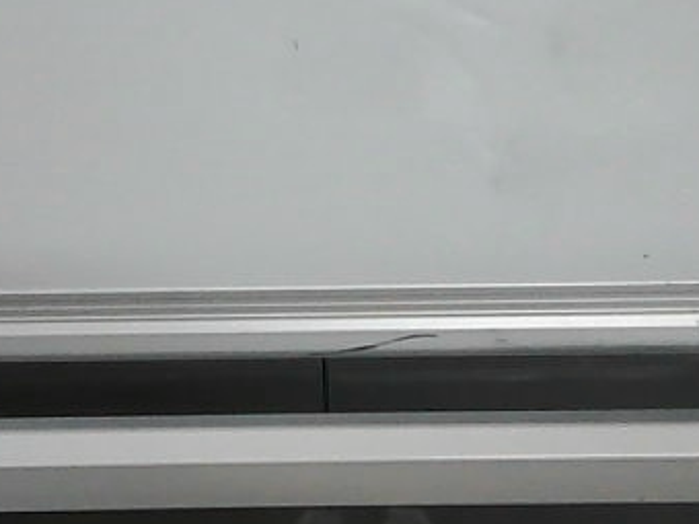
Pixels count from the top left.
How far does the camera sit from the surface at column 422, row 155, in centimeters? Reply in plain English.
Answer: The surface at column 422, row 155 has a depth from the camera of 23.2 cm.
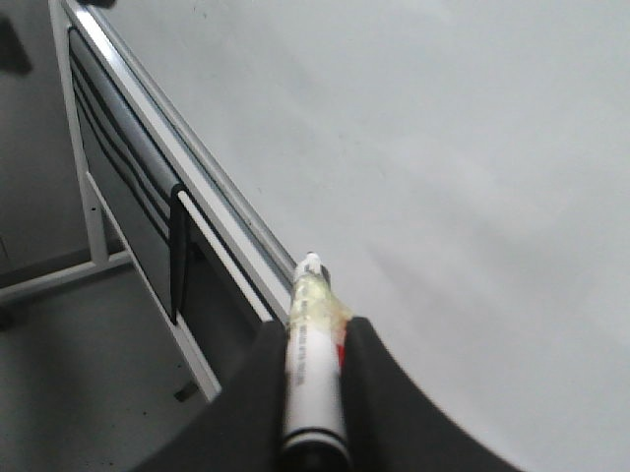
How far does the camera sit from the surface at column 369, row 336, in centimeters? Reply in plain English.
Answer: The surface at column 369, row 336 has a depth from the camera of 10.2 cm.
